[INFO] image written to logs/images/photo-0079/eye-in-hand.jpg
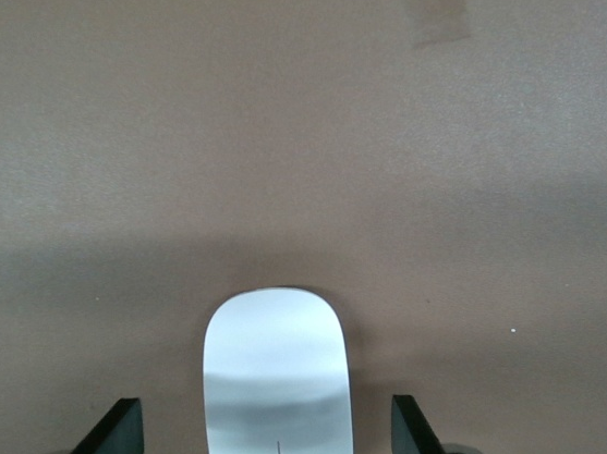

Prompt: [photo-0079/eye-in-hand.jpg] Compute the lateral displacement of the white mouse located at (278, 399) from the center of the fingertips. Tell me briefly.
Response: Close to 0.003 m to the right.

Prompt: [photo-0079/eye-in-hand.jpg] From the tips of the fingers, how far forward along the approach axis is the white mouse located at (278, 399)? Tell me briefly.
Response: 0.006 m from the fingertips.

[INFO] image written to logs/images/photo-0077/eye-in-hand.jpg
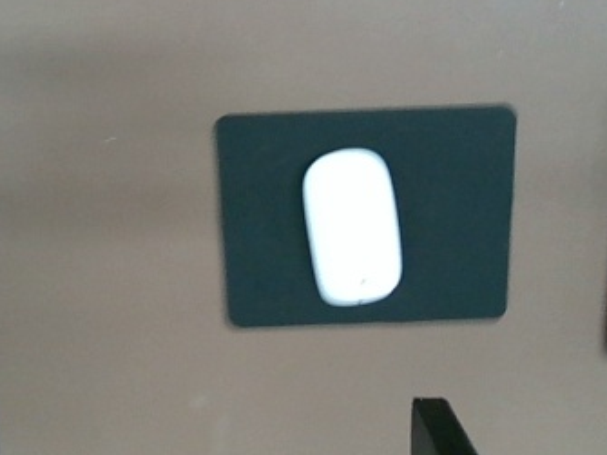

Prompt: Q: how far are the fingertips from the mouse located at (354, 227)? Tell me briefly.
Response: Roughly 0.340 m.

